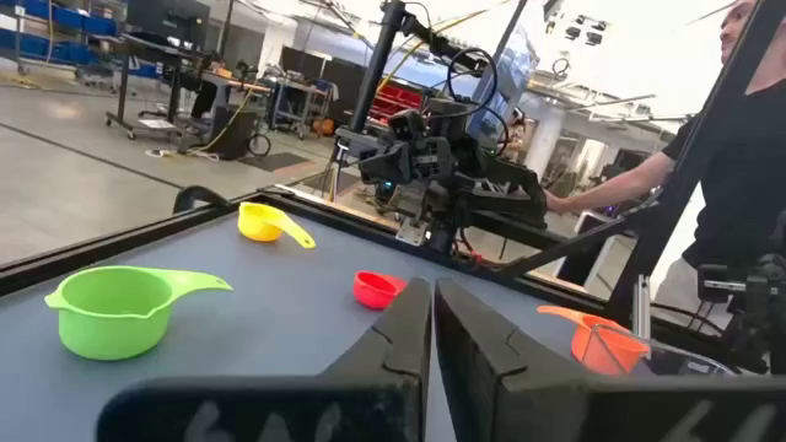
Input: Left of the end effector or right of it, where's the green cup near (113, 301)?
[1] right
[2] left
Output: 2
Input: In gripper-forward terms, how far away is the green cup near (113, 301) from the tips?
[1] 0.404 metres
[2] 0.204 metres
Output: 2
